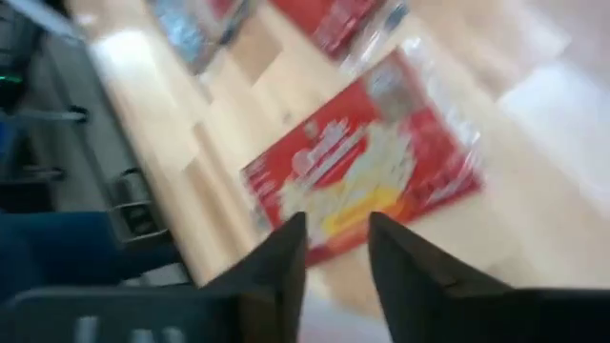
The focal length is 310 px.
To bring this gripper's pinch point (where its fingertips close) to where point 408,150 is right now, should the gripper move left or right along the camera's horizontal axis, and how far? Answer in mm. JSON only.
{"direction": "right", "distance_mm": 56}

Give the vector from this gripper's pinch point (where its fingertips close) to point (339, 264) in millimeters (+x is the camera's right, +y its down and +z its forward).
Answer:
(14, 49, 119)

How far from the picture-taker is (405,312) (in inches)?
2.86

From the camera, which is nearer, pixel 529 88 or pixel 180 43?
pixel 529 88

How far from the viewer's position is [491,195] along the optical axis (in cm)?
17.6

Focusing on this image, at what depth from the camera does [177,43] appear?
1.106 ft

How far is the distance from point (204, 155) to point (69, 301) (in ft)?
0.97

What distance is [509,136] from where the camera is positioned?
0.17 meters

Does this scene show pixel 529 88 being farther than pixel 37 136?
No

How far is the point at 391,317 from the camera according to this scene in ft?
0.27

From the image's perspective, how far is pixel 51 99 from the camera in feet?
7.99

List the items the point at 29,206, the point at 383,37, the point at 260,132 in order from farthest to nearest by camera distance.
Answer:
1. the point at 29,206
2. the point at 260,132
3. the point at 383,37

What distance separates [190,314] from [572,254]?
19.4cm

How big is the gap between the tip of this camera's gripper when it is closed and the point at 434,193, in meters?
0.11

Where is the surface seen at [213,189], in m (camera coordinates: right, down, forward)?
(-0.094, 0.016, 0.309)

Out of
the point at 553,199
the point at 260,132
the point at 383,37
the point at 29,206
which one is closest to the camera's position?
the point at 553,199

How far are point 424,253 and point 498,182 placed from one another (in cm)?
13.0

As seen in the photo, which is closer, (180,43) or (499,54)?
(499,54)

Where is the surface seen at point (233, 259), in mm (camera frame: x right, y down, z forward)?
(-69, 81, 288)

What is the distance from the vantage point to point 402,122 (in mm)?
203

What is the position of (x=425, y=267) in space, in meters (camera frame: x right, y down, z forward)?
(0.025, 0.020, 0.065)

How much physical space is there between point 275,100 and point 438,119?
13.3 centimetres

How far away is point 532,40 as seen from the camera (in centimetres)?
16.5

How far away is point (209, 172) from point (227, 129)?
50 mm

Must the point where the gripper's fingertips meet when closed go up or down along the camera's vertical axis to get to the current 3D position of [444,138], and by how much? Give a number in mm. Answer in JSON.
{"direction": "up", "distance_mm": 40}

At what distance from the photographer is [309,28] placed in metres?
0.24

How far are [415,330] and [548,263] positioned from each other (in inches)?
5.52
